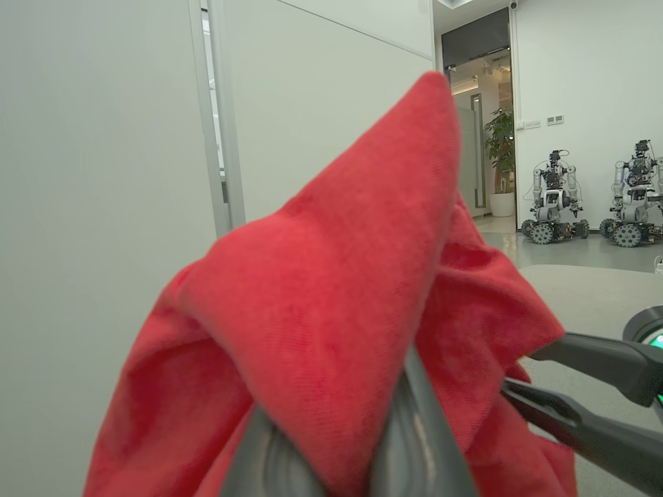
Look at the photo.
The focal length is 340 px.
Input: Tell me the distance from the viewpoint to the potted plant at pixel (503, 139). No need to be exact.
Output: about 4400 mm
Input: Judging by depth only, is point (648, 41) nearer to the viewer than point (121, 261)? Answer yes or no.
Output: no
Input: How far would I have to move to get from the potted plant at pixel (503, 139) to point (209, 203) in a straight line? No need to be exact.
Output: about 4630 mm
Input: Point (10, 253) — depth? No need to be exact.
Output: about 577 mm
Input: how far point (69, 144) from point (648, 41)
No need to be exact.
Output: about 4293 mm
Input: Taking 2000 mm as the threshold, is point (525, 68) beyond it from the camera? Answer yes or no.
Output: yes
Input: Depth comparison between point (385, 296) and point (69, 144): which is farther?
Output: point (69, 144)
